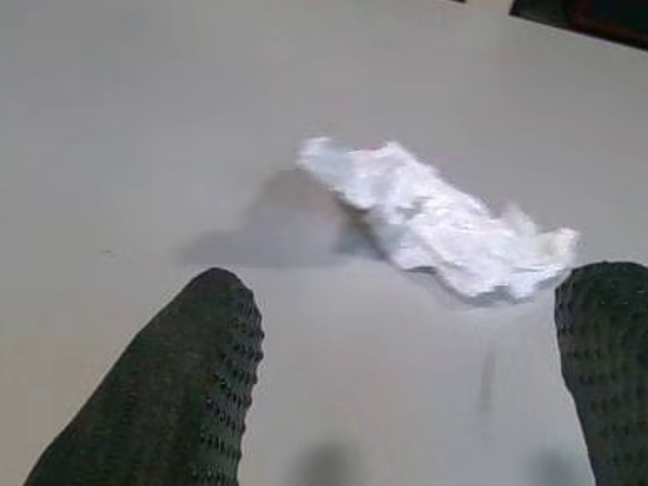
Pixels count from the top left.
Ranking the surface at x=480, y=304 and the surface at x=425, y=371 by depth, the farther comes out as the surface at x=480, y=304.
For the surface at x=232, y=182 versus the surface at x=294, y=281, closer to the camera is the surface at x=294, y=281.
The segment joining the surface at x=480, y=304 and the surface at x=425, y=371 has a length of 4.0 cm.
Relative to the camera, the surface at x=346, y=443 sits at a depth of 16.2 cm.
